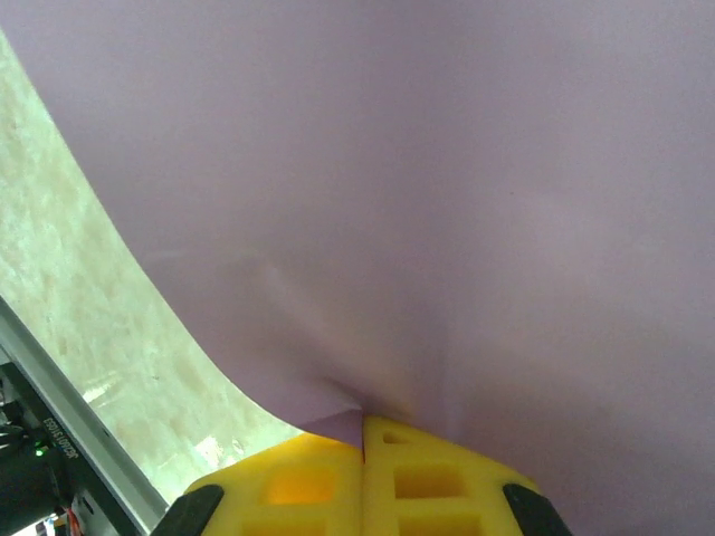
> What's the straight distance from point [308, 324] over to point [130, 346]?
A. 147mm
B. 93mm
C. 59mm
A.
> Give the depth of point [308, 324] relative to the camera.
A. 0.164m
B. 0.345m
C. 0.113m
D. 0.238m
A.
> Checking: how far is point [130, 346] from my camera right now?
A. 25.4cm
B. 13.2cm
A.
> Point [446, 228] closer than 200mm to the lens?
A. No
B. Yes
B.
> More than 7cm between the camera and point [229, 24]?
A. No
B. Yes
B.
